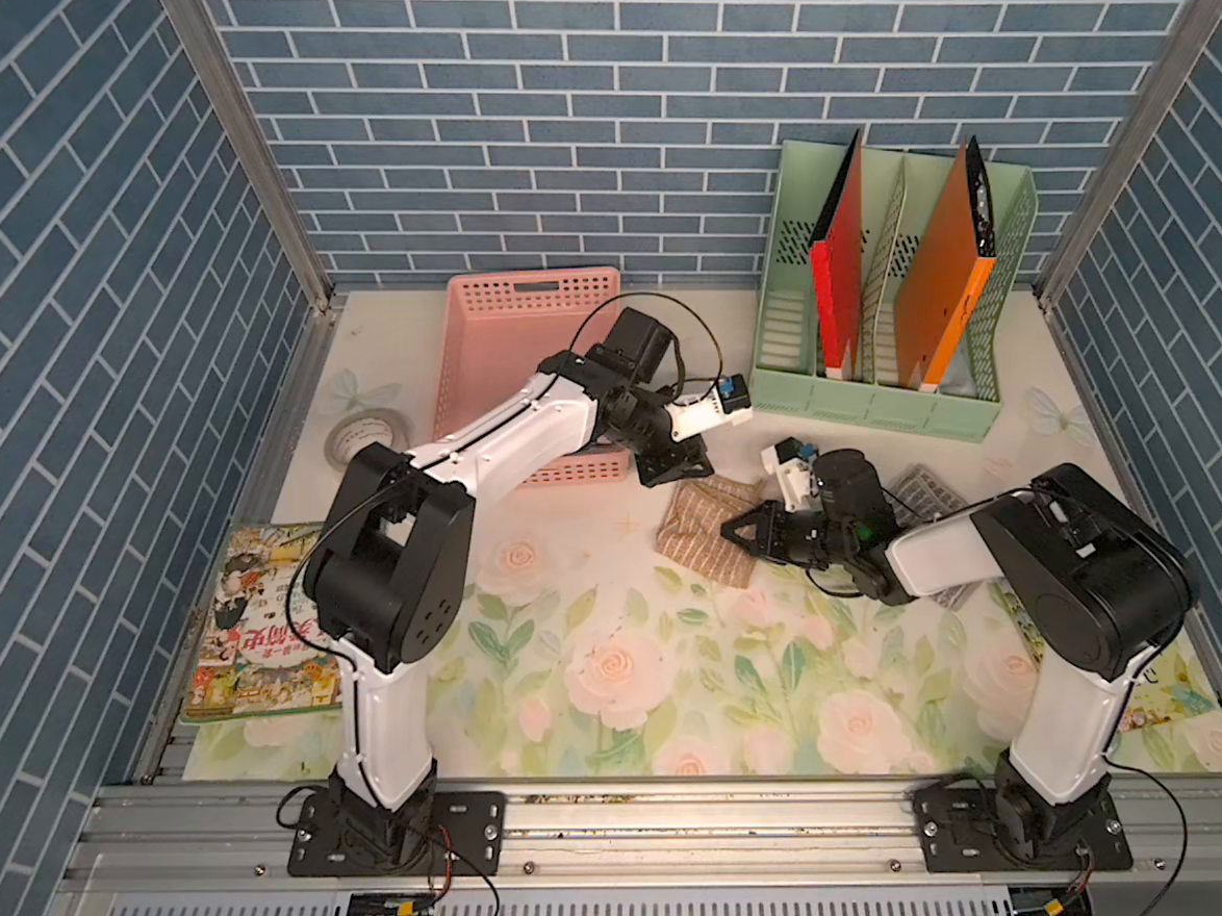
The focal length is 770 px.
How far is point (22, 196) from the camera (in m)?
0.677
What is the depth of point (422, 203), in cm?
113.8
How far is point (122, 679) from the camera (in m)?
0.807
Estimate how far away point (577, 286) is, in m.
1.162
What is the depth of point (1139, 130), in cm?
102.0
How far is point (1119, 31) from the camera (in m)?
0.948
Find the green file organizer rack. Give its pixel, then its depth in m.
(899, 192), 1.051 m
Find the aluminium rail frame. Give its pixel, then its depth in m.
(159, 875), 0.733 m
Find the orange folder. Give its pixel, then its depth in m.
(941, 284), 0.881 m
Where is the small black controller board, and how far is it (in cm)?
(363, 910), 72.6 cm
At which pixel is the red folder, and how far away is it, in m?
(836, 243), 0.888 m
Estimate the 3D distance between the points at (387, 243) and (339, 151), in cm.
16.9
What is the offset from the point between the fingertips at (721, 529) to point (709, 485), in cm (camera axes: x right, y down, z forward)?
-1.3, -4.9, 3.4
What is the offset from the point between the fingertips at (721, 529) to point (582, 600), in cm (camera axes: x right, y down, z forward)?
-16.9, 7.3, -4.9
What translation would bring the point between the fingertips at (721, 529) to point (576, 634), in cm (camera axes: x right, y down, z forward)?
-17.4, 10.3, -7.6
